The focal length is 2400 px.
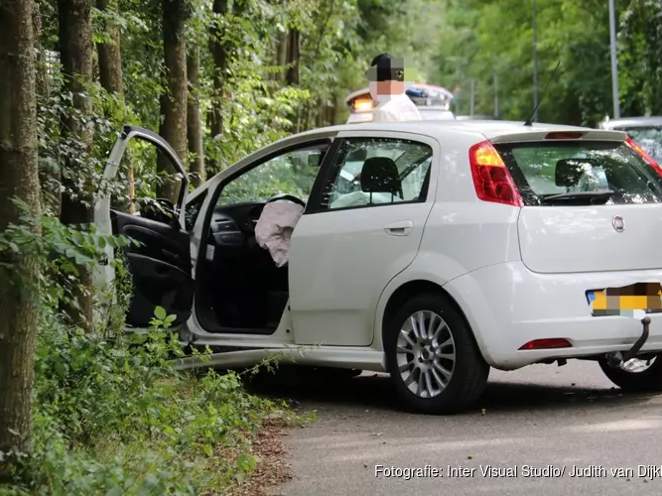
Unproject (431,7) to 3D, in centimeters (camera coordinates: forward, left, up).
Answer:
(7855, -328, 787)

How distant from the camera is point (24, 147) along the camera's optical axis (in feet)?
29.8

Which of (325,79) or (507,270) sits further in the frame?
(325,79)

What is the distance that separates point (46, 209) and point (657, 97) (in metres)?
50.3

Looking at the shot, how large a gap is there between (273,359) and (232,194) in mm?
7565

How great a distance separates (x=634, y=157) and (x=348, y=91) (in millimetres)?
54913

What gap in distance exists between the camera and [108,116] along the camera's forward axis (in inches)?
703

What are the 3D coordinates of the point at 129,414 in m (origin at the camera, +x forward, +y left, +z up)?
(11.54, 0.97, -0.80)

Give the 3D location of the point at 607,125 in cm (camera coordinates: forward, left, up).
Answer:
(3803, -439, 194)

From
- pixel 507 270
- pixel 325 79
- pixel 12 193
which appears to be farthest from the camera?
pixel 325 79

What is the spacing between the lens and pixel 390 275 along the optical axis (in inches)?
565

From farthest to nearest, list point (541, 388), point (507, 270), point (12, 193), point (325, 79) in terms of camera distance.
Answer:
point (325, 79)
point (541, 388)
point (507, 270)
point (12, 193)

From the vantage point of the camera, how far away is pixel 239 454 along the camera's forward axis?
38.7 ft

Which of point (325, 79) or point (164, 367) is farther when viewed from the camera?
point (325, 79)

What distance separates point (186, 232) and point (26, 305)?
718cm

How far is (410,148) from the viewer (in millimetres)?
14726

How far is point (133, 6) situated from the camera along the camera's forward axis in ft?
72.5

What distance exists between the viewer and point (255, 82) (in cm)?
3397

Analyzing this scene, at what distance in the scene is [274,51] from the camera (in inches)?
1716

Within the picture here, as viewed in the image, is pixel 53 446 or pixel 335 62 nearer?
pixel 53 446

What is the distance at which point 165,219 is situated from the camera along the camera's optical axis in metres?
16.6

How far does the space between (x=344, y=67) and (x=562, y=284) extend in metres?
47.8

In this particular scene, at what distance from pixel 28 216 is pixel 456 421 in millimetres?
5086
